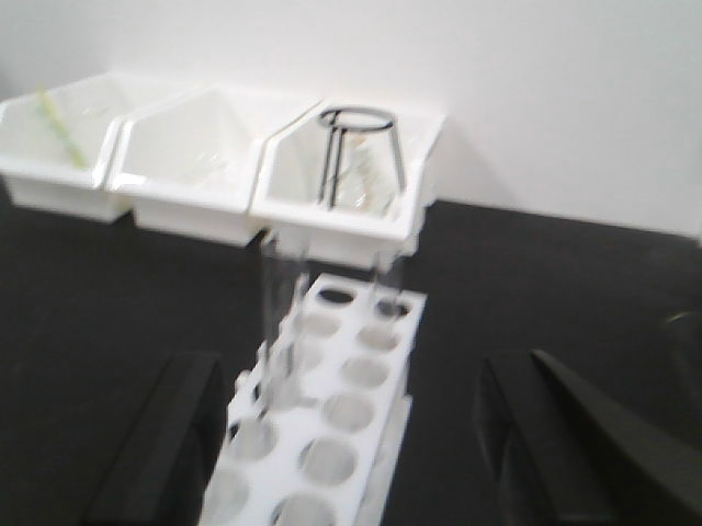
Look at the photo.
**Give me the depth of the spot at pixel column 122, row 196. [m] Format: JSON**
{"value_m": 0.606}

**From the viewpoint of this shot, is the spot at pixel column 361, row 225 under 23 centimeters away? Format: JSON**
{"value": false}

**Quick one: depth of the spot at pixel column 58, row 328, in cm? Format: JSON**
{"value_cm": 44.2}

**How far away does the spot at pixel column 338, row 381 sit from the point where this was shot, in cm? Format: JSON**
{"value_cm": 26.4}

